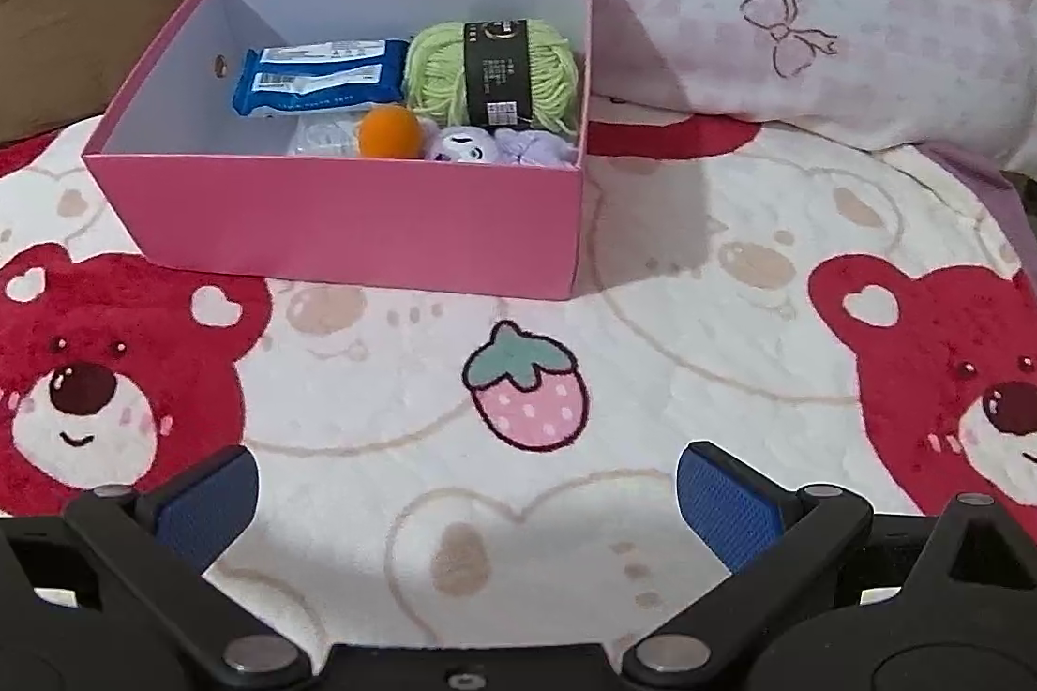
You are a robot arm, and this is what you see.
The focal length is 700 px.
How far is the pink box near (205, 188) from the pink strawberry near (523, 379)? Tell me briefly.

About 0.204 m, straight-line.

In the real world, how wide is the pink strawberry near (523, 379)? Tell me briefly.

About 0.074 m, judging by the image.

